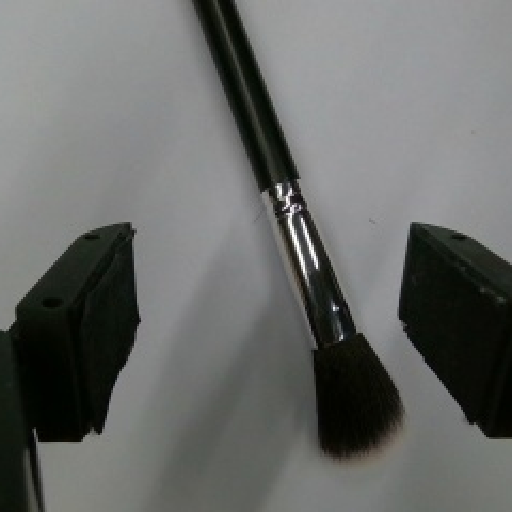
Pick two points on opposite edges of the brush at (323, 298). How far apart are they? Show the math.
True size ≈ 11.4 cm
Opposite edges: (253, 52), (367, 448)
Size in pixels = √((367 - 253)² + (448 - 52)²) = 412 px
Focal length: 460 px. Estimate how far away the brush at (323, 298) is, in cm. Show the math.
Distance from the camera = focal length · true size / size in pixels = 460 · 11.4 / 412 = 12.7 cm
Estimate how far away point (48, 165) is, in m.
0.136
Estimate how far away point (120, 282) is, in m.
0.092
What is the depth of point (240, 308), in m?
0.134
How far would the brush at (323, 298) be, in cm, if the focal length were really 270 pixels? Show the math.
Distance from the camera = focal length · true size / size in pixels = 270 · 11.4 / 412 = 7.5 cm
